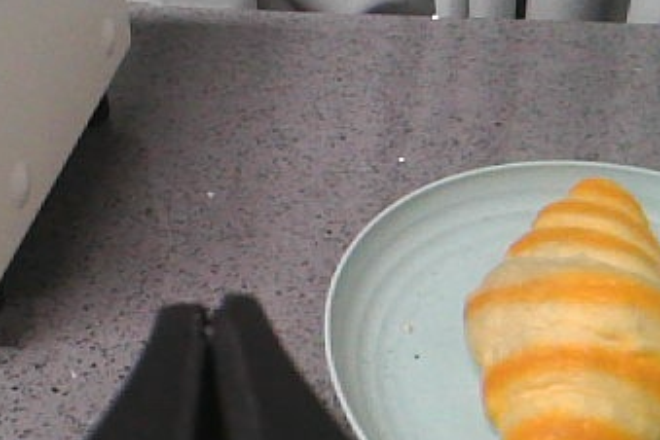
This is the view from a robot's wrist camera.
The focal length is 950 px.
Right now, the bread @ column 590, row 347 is 22.5 cm from the gripper tips.
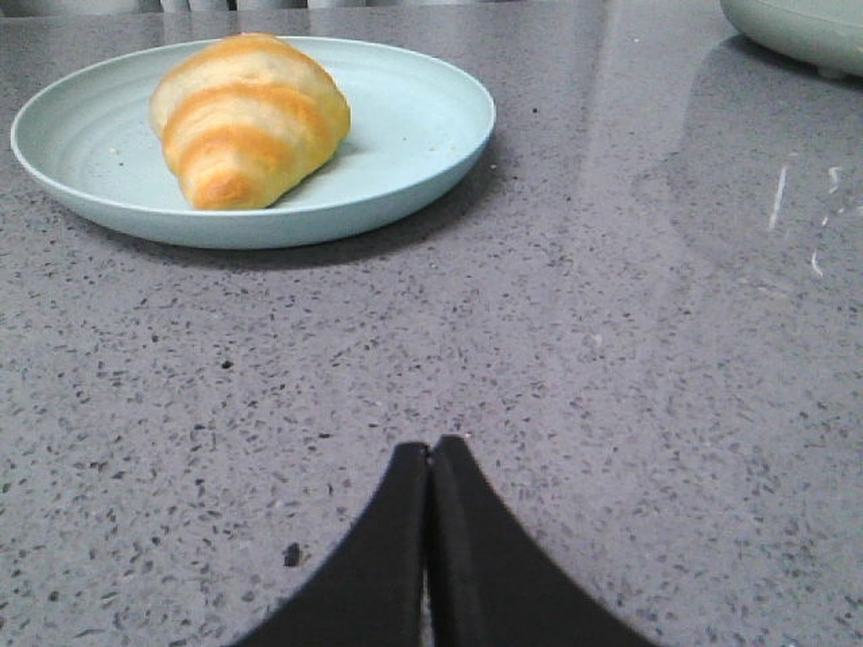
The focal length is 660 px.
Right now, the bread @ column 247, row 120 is 18.8 cm from the gripper tips.
